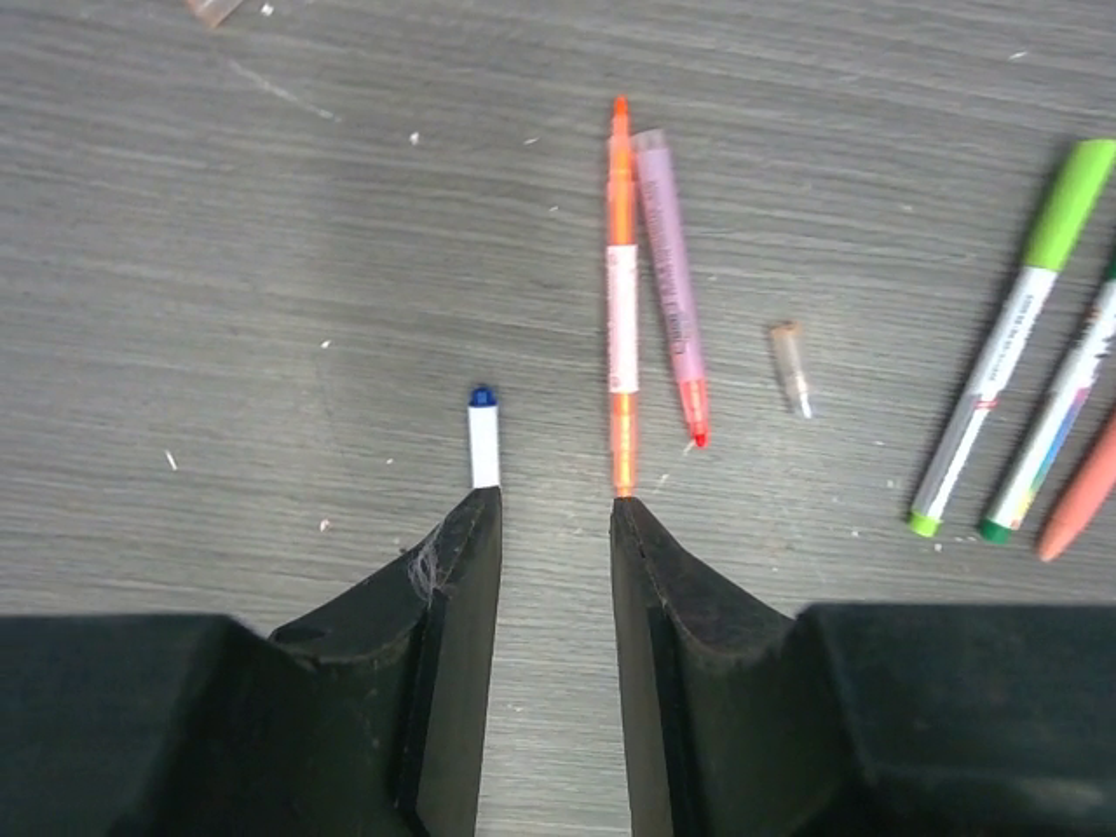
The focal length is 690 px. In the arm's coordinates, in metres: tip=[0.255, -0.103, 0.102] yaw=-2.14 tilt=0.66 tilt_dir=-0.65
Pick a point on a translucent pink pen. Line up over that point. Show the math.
Translucent pink pen: pixel (653, 156)
Going straight down, the gripper lands at: (533, 412)
Gap right in the image ≈ 0.036 m
Gap up in the image ≈ 0.083 m
Image right, in the arm's axes = (cos(yaw), sin(yaw)) = (cos(-2.14), sin(-2.14)) = (-0.539, -0.842)
Image up, in the arm's axes = (-sin(yaw), cos(yaw)) = (0.842, -0.539)
Move = gap right × image right + gap up × image up = 0.036 × (-0.539, -0.842) + 0.083 × (0.842, -0.539) = (0.050, -0.075) m
Target = tip + move = (0.255, -0.103) + (0.050, -0.075) = (0.305, -0.178) m
Length of the move = √(0.050² + (-0.075)²) = 0.090 m
Lined up already (within 0.02 m)? 0.090 ≥ 0.02, so no
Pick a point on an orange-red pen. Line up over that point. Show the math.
Orange-red pen: pixel (621, 182)
Going straight down, the gripper lands at: (533, 412)
Gap right in the image ≈ 0.026 m
Gap up in the image ≈ 0.076 m
Image right, in the arm's axes = (cos(yaw), sin(yaw)) = (cos(-2.14), sin(-2.14)) = (-0.539, -0.842)
Image up, in the arm's axes = (-sin(yaw), cos(yaw)) = (0.842, -0.539)
Move = gap right × image right + gap up × image up = 0.026 × (-0.539, -0.842) + 0.076 × (0.842, -0.539) = (0.050, -0.063) m
Target = tip + move = (0.255, -0.103) + (0.050, -0.063) = (0.305, -0.166) m
Length of the move = √(0.050² + (-0.063)²) = 0.080 m
Lined up already (within 0.02 m)? 0.080 ≥ 0.02, so no
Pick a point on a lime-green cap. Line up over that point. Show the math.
Lime-green cap: pixel (1078, 183)
Going straight down, the gripper lands at: (533, 412)
Gap right in the image ≈ 0.174 m
Gap up in the image ≈ 0.078 m
Image right, in the arm's axes = (cos(yaw), sin(yaw)) = (cos(-2.14), sin(-2.14)) = (-0.539, -0.842)
Image up, in the arm's axes = (-sin(yaw), cos(yaw)) = (0.842, -0.539)
Move = gap right × image right + gap up × image up = 0.174 × (-0.539, -0.842) + 0.078 × (0.842, -0.539) = (-0.028, -0.189) m
Target = tip + move = (0.255, -0.103) + (-0.028, -0.189) = (0.227, -0.292) m
Length of the move = √((-0.028)² + (-0.189)²) = 0.191 m
Lined up already (within 0.02 m)? 0.191 ≥ 0.02, so no
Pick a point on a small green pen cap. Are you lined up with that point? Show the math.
Small green pen cap: pixel (994, 532)
Going straight down, the gripper lands at: (533, 412)
Gap right in the image ≈ 0.171 m
Gap up in the image ≈ -0.044 m
Image right, in the arm's axes = (cos(yaw), sin(yaw)) = (cos(-2.14), sin(-2.14)) = (-0.539, -0.842)
Image up, in the arm's axes = (-sin(yaw), cos(yaw)) = (0.842, -0.539)
Move = gap right × image right + gap up × image up = 0.171 × (-0.539, -0.842) + (-0.044) × (0.842, -0.539) = (-0.129, -0.120) m
Target = tip + move = (0.255, -0.103) + (-0.129, -0.120) = (0.126, -0.223) m
Length of the move = √((-0.129)² + (-0.120)²) = 0.176 m
Lined up (within 0.02 m)? 0.176 ≥ 0.02, so no
